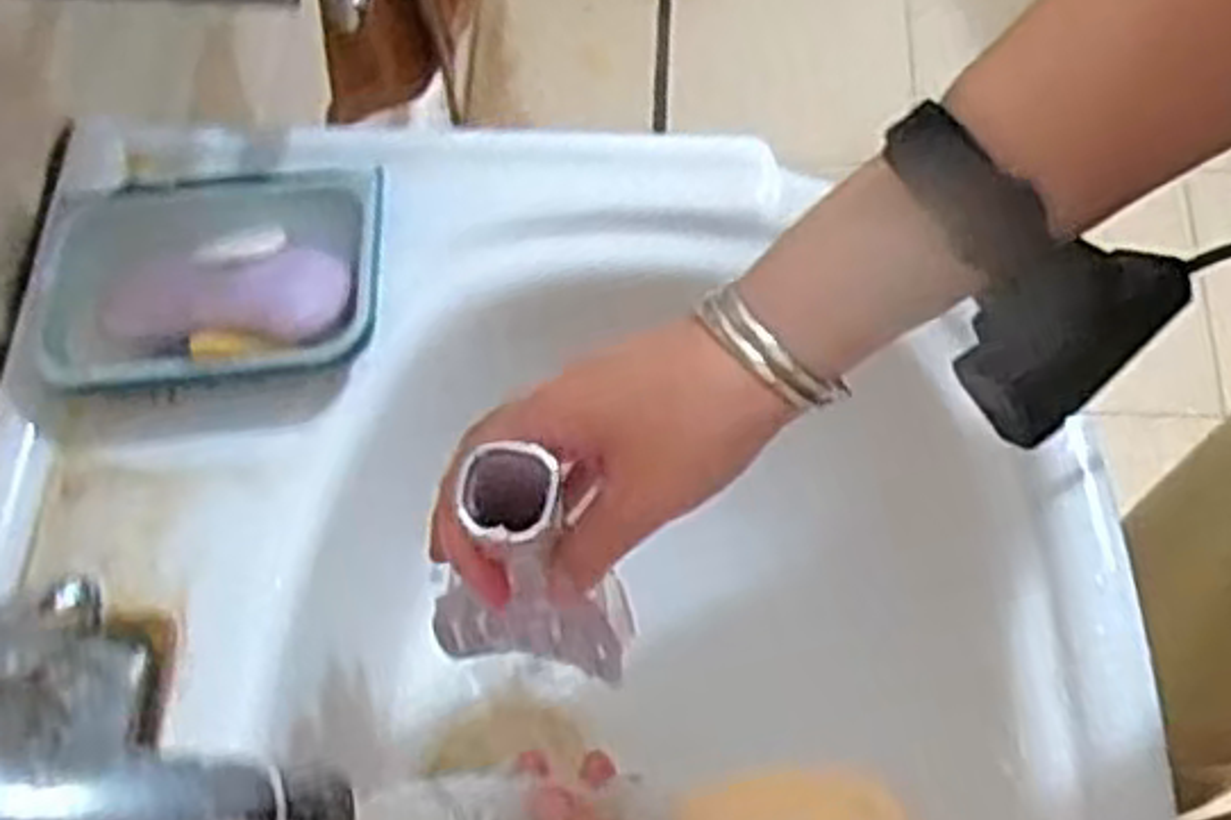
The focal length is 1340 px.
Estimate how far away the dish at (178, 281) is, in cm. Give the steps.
Opposite edges: (33, 301), (378, 276)
True span ~ 14.2 cm
Span in pixels = sqrt((378 - 33)**2 + (301 - 276)**2) = 346 px
Distance from the camera = focal length * true span / span in pixels = 1340 * 14.2 / 346 = 55.0 cm
